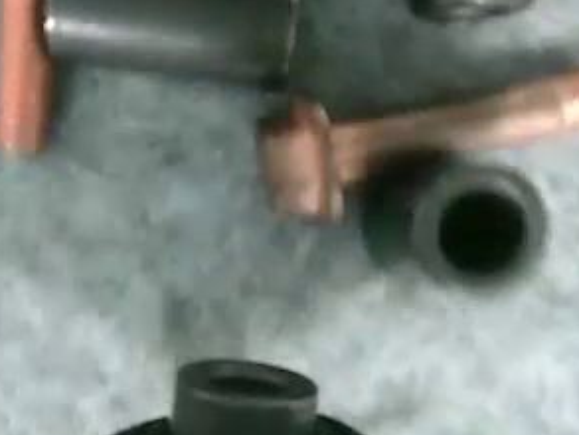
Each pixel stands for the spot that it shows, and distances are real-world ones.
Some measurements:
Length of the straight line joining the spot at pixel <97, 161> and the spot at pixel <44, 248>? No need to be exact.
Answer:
16mm
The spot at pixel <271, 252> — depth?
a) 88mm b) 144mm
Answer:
b) 144mm
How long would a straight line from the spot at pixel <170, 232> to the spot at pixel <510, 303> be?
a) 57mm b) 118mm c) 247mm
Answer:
a) 57mm
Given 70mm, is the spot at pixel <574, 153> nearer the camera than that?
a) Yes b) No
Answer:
b) No
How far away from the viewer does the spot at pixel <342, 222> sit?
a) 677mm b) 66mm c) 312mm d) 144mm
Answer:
d) 144mm
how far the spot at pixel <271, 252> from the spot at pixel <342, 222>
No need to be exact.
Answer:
12mm
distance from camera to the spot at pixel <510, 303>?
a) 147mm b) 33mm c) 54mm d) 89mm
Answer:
a) 147mm
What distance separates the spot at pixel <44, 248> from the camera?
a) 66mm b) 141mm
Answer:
b) 141mm
